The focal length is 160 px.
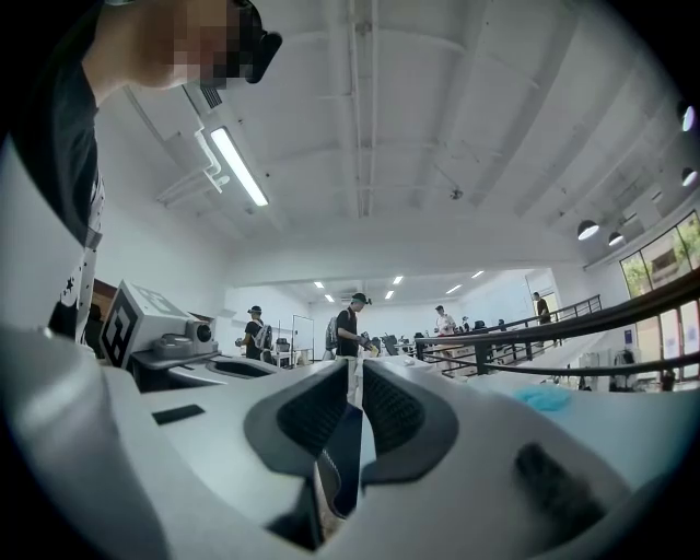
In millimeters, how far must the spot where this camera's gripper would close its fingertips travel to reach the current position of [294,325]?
4390

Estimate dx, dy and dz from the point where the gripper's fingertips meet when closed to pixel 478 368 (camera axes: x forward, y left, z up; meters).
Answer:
(0.929, -0.988, -0.617)

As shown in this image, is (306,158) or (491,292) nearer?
(306,158)

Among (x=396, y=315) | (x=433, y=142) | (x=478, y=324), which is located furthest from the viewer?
(x=396, y=315)

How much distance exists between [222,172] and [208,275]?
1.883 m

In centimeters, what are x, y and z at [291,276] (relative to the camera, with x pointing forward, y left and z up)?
(309.1, 117.5, 11.5)

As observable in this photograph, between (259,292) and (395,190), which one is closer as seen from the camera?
(395,190)

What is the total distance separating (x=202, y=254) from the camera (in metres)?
2.498

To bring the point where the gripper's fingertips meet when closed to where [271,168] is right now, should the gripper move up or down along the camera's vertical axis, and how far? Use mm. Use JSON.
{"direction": "up", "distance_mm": 1848}

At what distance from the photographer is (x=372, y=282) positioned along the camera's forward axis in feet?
17.364

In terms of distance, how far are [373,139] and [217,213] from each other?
10.066ft

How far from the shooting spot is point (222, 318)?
2909mm

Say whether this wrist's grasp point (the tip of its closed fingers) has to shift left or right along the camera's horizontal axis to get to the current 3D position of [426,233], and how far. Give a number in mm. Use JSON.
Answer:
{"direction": "right", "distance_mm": 1526}

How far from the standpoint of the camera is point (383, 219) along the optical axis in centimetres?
334.9

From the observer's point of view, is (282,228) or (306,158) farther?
(282,228)

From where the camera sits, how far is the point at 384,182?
2738 mm

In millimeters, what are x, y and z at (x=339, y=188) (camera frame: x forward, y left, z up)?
(2731, 233, 1662)

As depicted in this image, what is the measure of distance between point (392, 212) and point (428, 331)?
149.39 inches

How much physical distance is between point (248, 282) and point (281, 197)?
1821 mm

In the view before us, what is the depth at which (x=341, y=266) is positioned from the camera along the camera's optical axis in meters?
3.096

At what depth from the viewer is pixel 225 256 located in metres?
3.123

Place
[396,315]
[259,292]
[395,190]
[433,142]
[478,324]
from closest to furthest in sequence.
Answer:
[433,142] < [395,190] < [478,324] < [259,292] < [396,315]

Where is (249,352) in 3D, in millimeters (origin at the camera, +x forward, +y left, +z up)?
(2581, 1837, -1262)

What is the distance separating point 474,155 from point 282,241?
406.1 cm

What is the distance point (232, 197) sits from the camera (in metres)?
2.434

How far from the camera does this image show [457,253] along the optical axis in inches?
121.38

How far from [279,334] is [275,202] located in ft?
12.787
